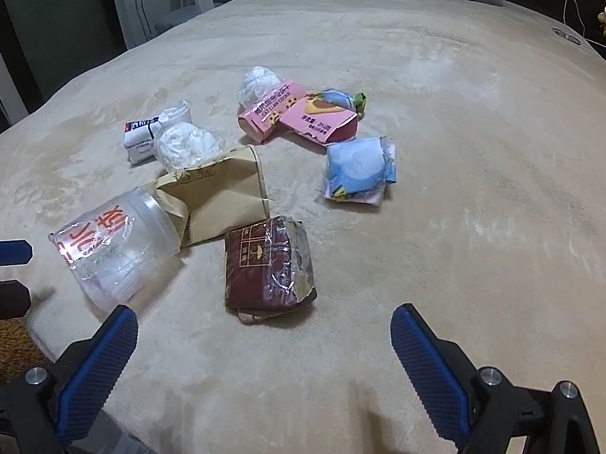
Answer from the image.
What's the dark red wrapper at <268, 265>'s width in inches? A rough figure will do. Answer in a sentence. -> From the image, the width of the dark red wrapper at <268, 265> is estimated at 2 inches.
